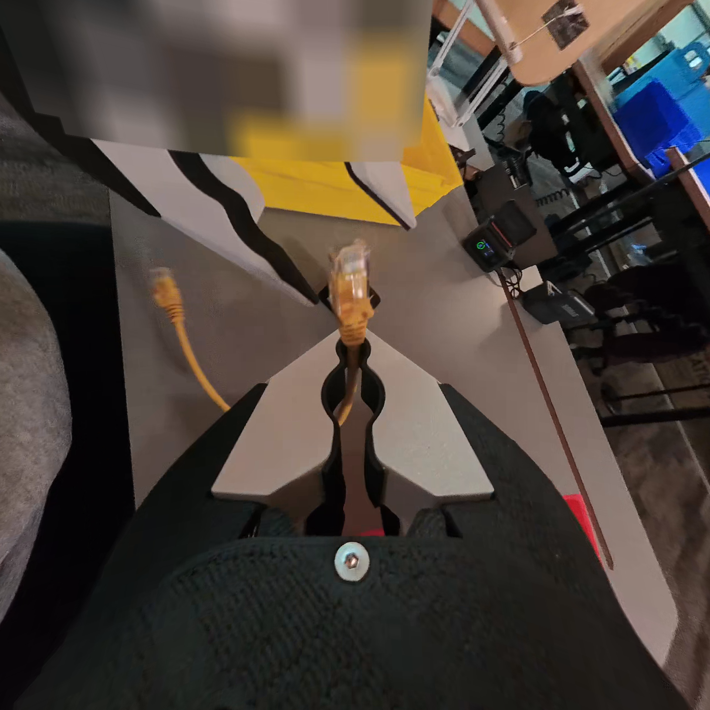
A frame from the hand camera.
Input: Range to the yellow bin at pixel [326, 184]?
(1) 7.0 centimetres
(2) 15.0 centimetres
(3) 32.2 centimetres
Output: 3
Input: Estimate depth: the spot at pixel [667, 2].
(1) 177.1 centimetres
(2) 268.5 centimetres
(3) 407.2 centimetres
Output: 1
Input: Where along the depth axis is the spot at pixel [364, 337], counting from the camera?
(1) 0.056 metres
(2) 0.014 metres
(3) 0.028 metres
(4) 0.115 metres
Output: 4
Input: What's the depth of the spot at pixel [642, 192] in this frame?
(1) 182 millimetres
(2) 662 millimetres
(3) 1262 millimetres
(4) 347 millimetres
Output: 3
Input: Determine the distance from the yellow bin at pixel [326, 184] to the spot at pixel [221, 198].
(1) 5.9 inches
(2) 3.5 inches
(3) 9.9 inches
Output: 3
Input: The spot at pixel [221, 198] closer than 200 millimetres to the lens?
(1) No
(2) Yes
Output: 2
